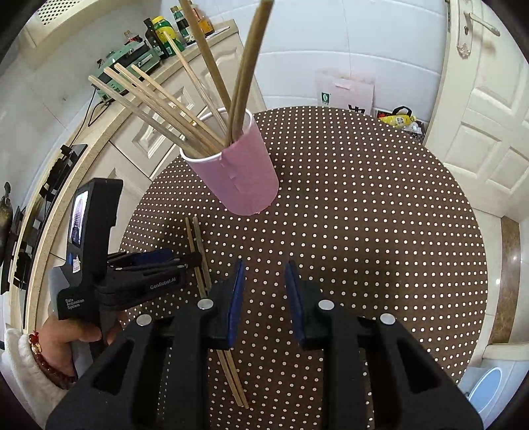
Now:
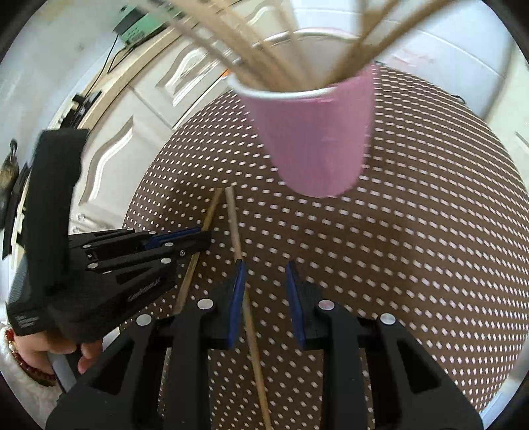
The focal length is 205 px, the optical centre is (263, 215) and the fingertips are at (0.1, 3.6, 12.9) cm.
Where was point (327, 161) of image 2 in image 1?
[239, 190]
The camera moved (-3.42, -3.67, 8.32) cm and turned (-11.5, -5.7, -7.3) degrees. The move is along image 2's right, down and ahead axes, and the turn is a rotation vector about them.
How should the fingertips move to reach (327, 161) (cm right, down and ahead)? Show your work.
Same point in image 1: (239, 190)
Lens distortion: small
Without the rotation = (239, 190) rotated by (11.5, 5.7, 7.3) degrees = (265, 145)
Parallax in x = 265 - 327 = -62 px
Pixels from centre = 265 - 263 = 2 px
Depth = (focal length * move right - pixels from centre * move ahead) / parallax = (205 * (-3.42) - 2 * 8.32) / (-62) = (-701.1 - 16.64) / (-62) = -717.74 / (-62) = 11.6 cm
Right of the camera ≈ 3.9 cm
Down from the camera ≈ -3.2 cm
From the fingertips = (right, down, depth) - fingertips = (3.9, -3.2, 11.6) - (0.1, 3.6, 12.9) = (3.8, -6.8, -1.3) cm
Between the fingers? no
